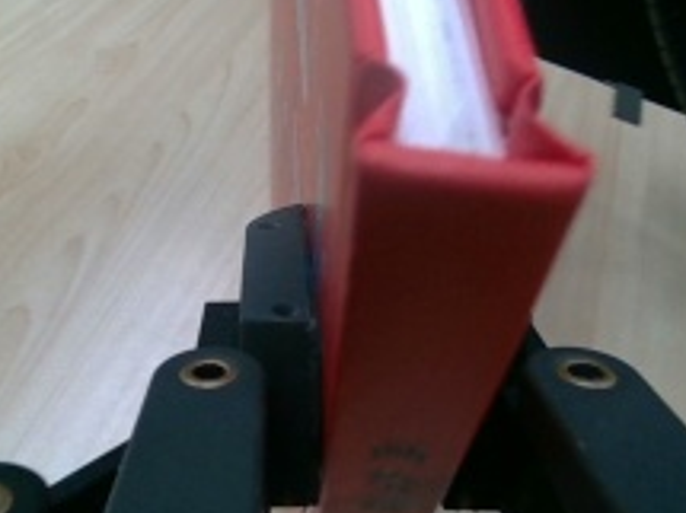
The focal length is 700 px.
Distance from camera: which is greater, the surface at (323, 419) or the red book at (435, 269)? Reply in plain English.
The surface at (323, 419), by depth.
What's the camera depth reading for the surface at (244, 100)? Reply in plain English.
The depth is 45.1 cm.
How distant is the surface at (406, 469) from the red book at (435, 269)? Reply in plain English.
The distance is about 3.1 cm.
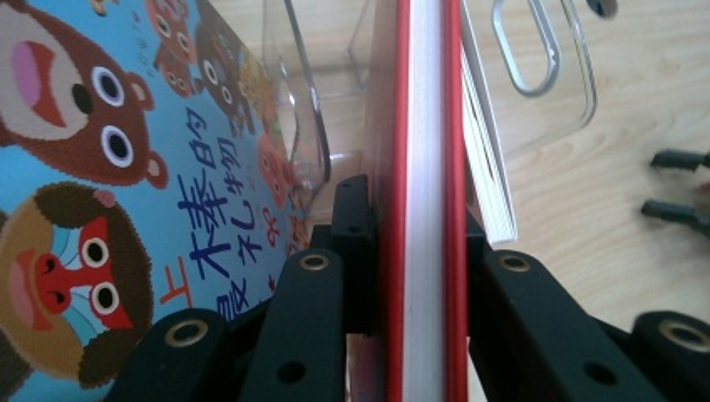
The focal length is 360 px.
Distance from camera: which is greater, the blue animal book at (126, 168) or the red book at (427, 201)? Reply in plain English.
The blue animal book, by depth.
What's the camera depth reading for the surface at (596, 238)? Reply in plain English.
The depth is 37.0 cm.
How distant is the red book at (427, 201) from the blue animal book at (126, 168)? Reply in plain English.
The distance is about 8.5 cm.
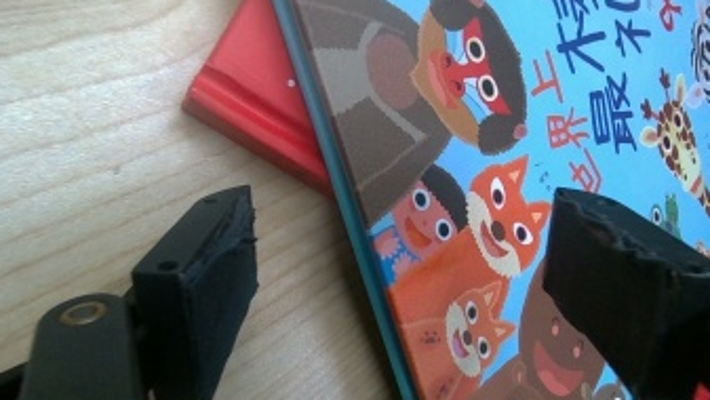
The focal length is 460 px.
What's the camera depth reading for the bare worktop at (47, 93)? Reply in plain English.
The depth is 8.9 cm.
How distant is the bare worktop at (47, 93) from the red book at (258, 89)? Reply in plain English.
The distance is about 4.1 cm.
